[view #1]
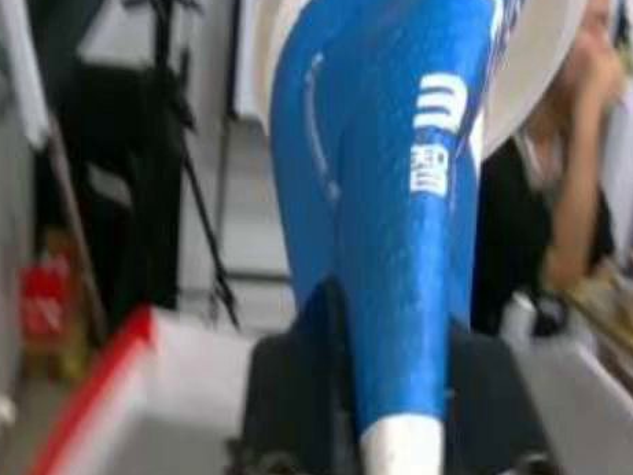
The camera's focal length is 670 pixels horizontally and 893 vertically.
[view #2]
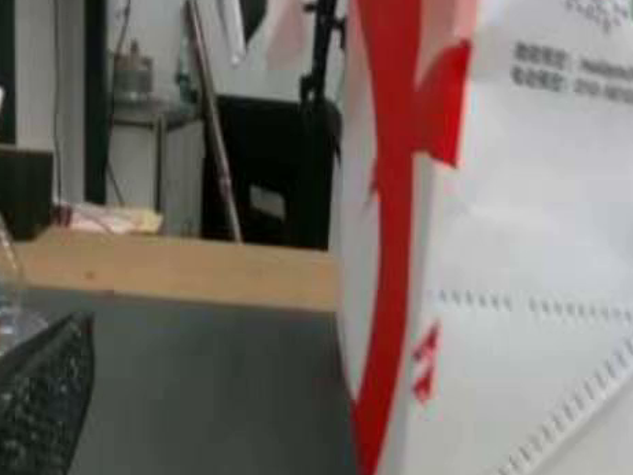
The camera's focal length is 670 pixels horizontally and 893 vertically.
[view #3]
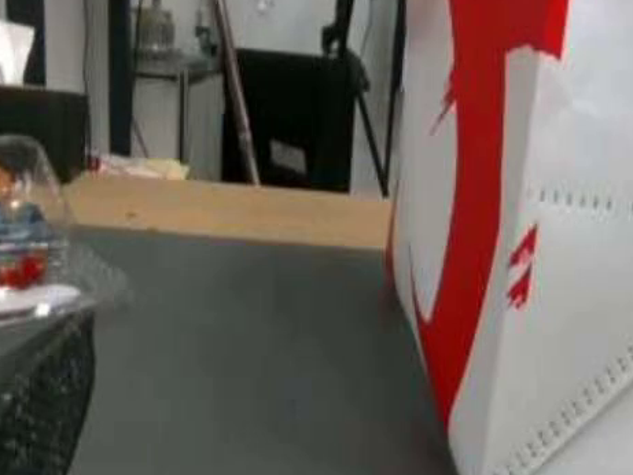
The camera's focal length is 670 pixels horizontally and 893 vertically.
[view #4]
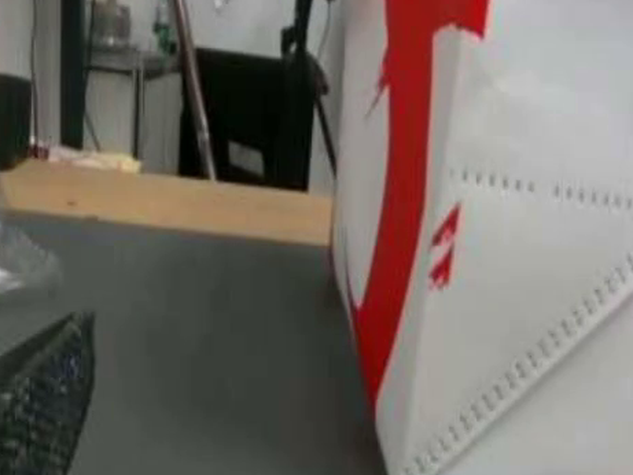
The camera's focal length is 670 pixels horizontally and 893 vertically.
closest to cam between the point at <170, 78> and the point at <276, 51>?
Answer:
the point at <170, 78>
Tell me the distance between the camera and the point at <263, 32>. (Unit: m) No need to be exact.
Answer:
2.9 metres
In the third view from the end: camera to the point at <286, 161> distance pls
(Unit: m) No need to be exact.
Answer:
2.7 metres
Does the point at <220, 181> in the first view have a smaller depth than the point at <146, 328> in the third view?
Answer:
no
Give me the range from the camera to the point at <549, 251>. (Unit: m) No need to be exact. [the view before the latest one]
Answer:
0.2 metres
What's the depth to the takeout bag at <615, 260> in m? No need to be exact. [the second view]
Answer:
0.2 metres
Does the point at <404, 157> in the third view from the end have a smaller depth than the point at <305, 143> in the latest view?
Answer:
yes
